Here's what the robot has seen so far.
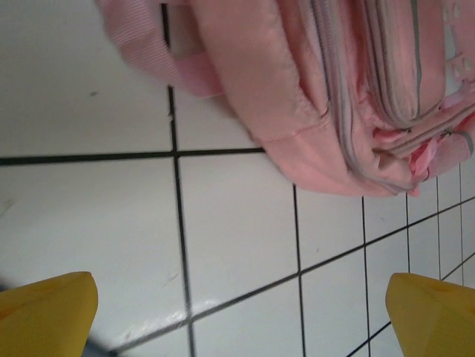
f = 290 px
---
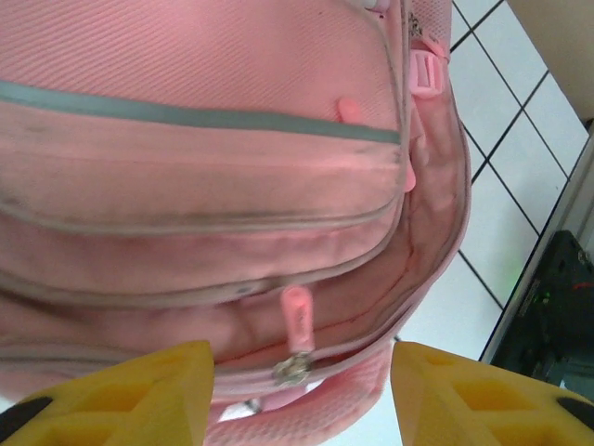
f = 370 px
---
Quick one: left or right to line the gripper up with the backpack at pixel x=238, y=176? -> left
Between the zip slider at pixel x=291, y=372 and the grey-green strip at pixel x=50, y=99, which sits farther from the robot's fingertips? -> the grey-green strip
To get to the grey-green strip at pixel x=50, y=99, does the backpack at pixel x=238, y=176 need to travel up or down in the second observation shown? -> up
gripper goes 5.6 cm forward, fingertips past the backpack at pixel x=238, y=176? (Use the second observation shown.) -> no
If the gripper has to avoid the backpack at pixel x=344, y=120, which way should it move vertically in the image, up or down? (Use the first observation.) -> down
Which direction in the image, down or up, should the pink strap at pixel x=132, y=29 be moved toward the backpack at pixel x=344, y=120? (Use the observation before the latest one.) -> down
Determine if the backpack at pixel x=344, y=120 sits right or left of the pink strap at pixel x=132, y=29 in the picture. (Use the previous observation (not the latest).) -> right
